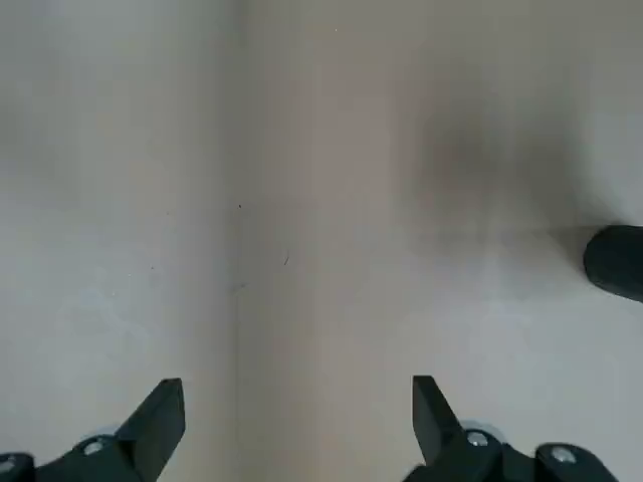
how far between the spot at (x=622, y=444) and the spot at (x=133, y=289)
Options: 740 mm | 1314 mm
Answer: 740 mm
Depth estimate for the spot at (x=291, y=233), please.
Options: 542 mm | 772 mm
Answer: 542 mm
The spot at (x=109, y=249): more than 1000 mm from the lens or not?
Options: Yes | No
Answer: No
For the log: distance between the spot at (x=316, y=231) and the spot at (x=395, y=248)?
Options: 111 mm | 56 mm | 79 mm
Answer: 111 mm
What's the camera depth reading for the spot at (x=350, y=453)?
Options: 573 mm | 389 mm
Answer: 573 mm
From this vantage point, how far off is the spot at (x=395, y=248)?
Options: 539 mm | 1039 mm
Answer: 539 mm
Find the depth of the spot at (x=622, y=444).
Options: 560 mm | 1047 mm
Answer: 560 mm
